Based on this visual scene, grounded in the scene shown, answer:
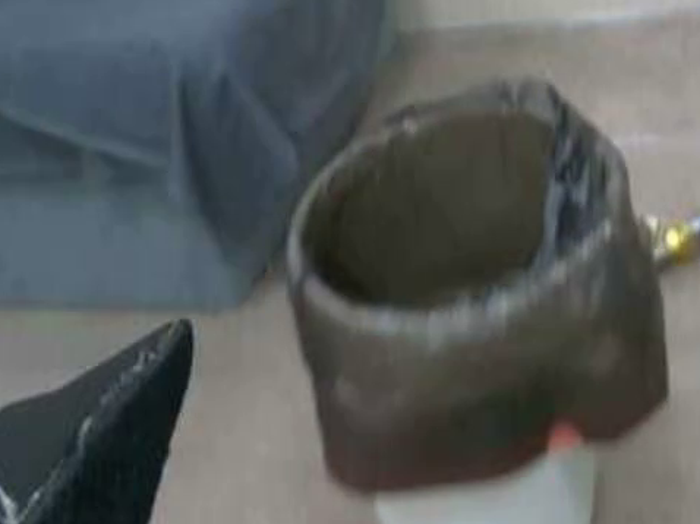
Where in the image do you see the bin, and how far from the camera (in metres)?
[481, 384], 0.470 metres

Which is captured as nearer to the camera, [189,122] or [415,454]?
[415,454]

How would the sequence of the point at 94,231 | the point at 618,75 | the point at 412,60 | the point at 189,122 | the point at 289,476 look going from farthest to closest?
the point at 412,60
the point at 618,75
the point at 94,231
the point at 189,122
the point at 289,476

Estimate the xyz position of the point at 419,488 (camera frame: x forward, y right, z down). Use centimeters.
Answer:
(51.0, 5.1, 12.4)

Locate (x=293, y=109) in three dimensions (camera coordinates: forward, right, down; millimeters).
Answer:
(1038, -76, -157)

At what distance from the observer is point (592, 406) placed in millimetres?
494

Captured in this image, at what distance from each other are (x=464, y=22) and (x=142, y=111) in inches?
32.44

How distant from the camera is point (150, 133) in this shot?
2.972 feet

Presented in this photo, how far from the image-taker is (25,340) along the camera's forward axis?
43.90 inches

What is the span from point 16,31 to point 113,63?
0.687 ft

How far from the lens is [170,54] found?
874 millimetres

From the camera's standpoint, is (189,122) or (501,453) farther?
(189,122)

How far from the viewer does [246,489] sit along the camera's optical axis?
30.34 inches

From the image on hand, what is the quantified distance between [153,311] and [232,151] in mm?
272

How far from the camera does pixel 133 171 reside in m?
0.966

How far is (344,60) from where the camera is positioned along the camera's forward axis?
1206 millimetres

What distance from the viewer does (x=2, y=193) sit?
1.073 metres

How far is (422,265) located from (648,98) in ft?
2.038
